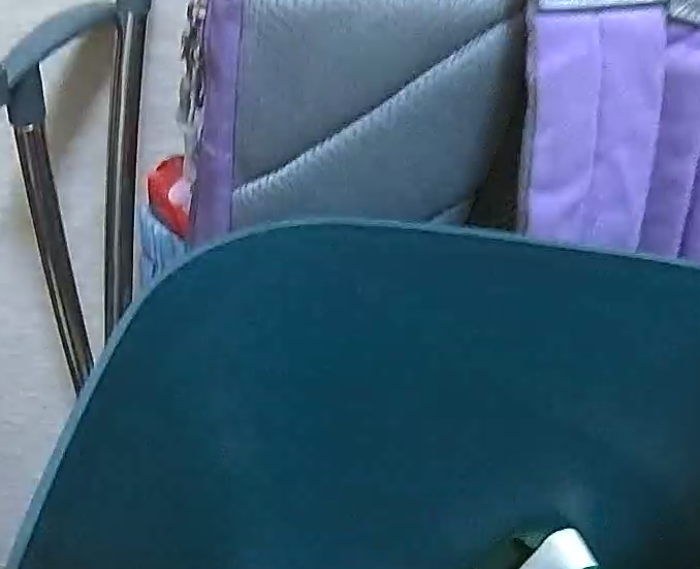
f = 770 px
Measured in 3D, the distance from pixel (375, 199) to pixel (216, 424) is 10.3 cm.
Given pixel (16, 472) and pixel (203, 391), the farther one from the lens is pixel (16, 472).
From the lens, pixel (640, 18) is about 24.4 cm away.
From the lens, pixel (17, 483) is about 68.7 cm away.
